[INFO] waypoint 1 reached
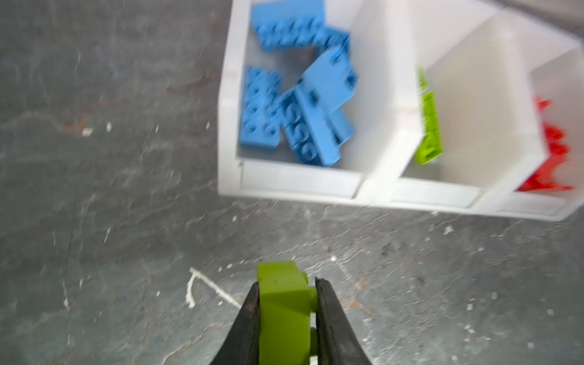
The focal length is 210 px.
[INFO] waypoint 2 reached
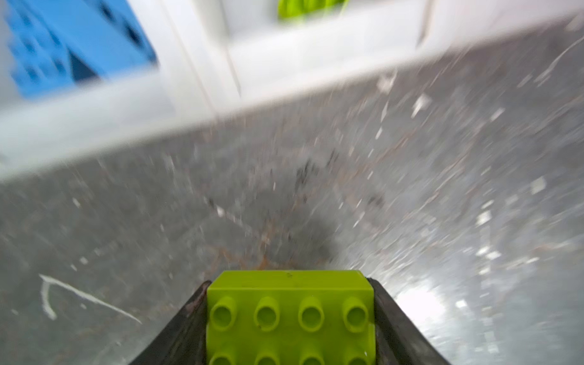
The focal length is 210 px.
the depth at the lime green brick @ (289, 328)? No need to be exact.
Roughly 3 inches
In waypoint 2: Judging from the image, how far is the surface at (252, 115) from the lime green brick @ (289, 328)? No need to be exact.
Roughly 4 inches
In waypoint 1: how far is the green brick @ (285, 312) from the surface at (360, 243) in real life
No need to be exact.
Roughly 6 inches
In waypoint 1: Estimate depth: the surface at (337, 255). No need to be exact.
Roughly 8 inches
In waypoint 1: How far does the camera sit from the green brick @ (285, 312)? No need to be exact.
Roughly 3 inches
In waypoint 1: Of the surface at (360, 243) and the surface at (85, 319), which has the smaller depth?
The surface at (85, 319)
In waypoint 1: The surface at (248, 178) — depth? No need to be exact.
Roughly 6 inches
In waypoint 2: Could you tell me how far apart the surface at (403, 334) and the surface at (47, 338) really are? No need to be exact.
Roughly 8 inches
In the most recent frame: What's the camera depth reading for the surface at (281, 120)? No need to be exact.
Roughly 5 inches
